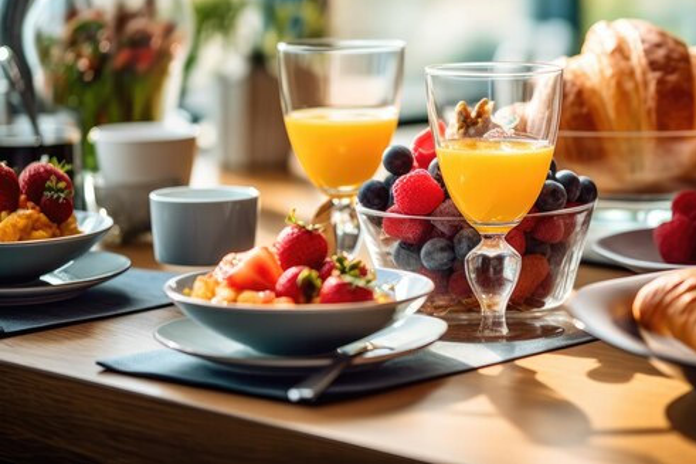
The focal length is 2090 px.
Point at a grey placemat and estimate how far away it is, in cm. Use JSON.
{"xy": [345, 383], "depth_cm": 121.6}
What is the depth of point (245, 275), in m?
1.246
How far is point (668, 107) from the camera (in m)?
1.686
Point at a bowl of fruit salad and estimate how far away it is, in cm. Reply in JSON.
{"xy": [298, 297], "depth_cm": 123.2}
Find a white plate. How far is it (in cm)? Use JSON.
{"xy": [262, 362], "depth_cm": 121.0}
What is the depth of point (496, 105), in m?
1.305
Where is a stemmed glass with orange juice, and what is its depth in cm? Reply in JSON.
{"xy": [494, 162], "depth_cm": 130.8}
